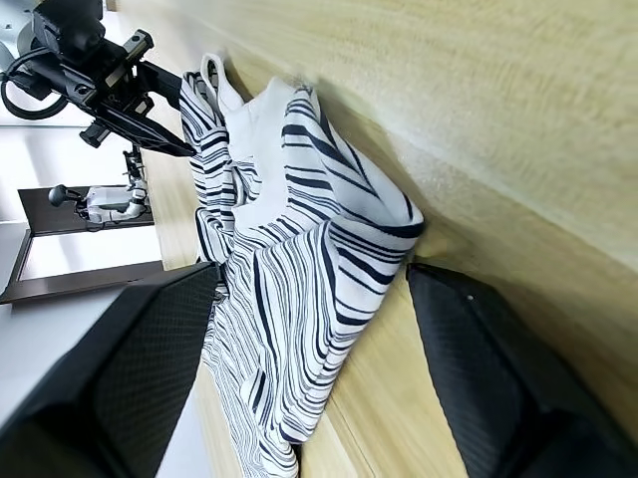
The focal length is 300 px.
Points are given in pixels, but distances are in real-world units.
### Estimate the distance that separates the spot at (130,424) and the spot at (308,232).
3 inches or so.

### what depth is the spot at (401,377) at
4 inches from the camera.

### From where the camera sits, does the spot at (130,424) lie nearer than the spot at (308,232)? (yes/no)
yes

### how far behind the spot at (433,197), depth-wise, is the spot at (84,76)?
Depth difference is 5 inches.

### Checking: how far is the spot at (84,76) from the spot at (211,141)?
That's roughly 4 inches.

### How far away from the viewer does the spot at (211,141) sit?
8 inches or so.

